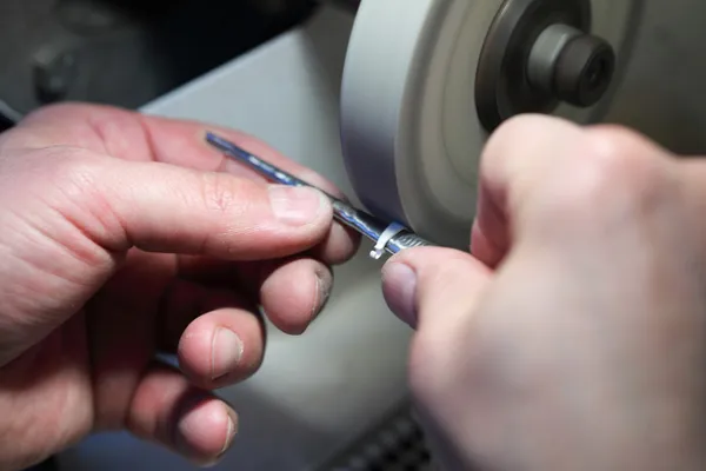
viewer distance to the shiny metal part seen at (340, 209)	33.7cm.
